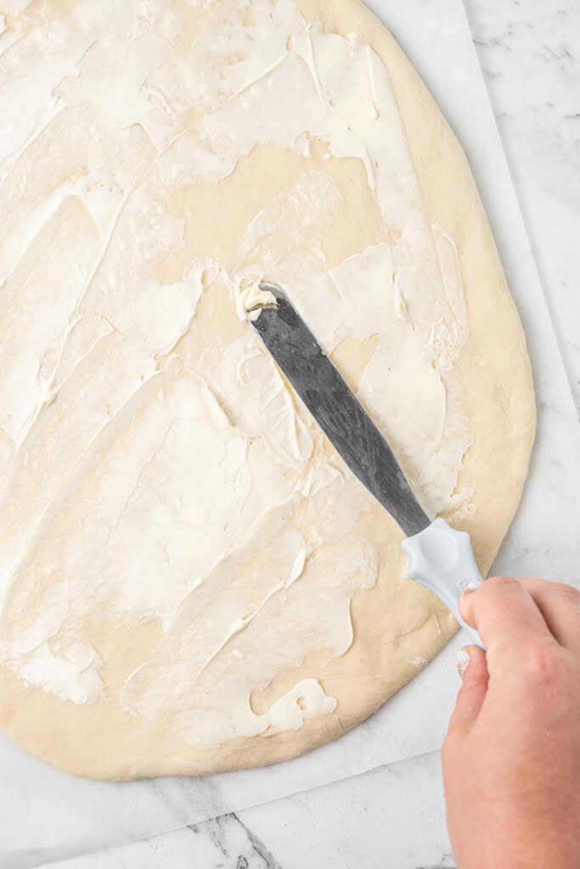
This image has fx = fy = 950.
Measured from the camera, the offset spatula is 387 millimeters away.
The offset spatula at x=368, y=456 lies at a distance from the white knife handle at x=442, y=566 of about 54 millimeters.
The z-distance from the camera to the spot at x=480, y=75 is 431 millimeters.
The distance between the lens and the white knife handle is 366 millimeters.
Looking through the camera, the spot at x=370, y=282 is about 405 millimeters away.
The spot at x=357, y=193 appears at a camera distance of 406 millimeters.
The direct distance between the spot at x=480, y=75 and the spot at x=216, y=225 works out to 142 millimeters.
